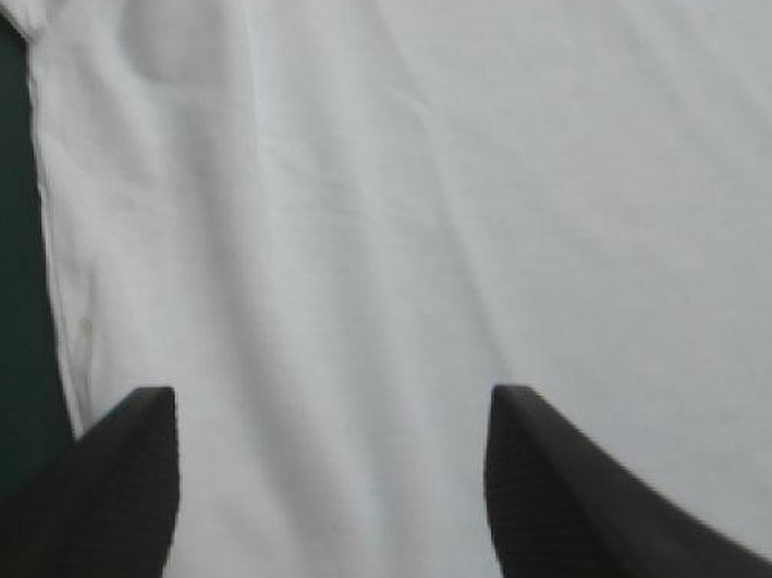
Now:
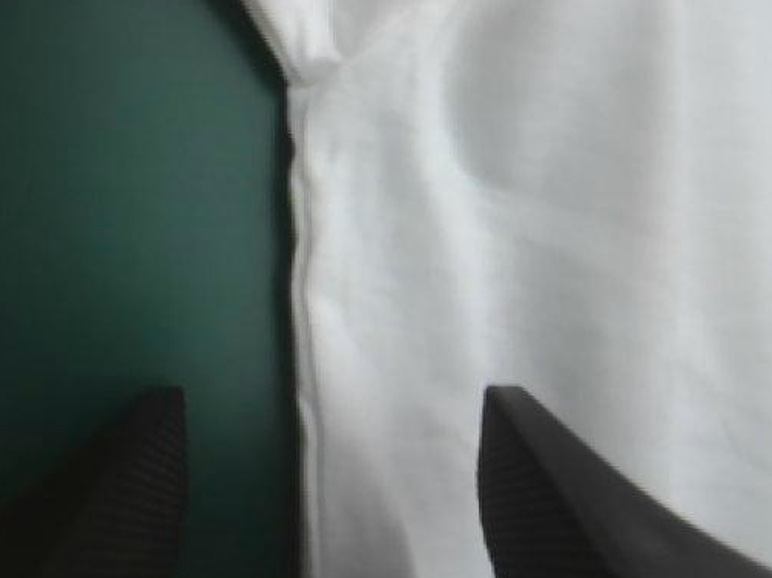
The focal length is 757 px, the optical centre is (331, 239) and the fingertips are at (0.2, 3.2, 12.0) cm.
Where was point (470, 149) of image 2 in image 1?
[134, 63]
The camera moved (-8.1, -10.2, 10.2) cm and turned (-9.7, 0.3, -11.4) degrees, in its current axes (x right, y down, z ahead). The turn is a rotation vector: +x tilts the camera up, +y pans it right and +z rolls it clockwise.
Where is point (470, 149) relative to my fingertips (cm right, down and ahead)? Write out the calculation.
Same point in image 1: (134, 63)
Lens distortion: small
Corrected for the turn = (134, 63) rotated by (9.7, -0.3, 11.4) degrees = (172, -118)
Parallax in x = 172 − 470 = -298 px
Pixels from centre = 172 − 331 = -159 px
Depth = (focal length × move right − pixels from centre × move ahead) / parallax = (757 × (-8.1) − (-159) × 10.2) / (-298) = (-6131.7 − (-1621.8)) / (-298) = -4509.9 / (-298) = 15.1 cm
Right of the camera = (x − centre x) × depth / focal length = (470 − 331) × 15.1 / 757 = 2.8 cm
Down from the camera = (y − centre y) × depth / focal length = (149 − 239) × 15.1 / 757 = -1.8 cm
From the fingertips = (right, down, depth) − fingertips = (2.8, -1.8, 15.1) − (0.2, 3.2, 12.0) = (2.6, -5.0, 3.1) cm
Is that point where the fingertips would close? no
